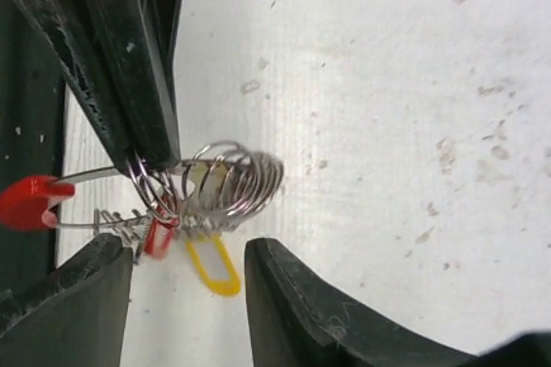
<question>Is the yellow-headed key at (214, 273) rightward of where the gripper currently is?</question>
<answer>yes</answer>
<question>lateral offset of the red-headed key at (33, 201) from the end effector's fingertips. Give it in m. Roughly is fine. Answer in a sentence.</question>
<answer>The left-right offset of the red-headed key at (33, 201) with respect to the end effector is 0.05 meters left.</answer>
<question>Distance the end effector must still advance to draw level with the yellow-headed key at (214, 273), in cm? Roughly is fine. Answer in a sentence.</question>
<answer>The forward offset of the yellow-headed key at (214, 273) from the gripper's fingertips along the approach axis is 8 centimeters.</answer>
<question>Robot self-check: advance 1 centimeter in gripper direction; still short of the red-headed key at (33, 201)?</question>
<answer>yes</answer>
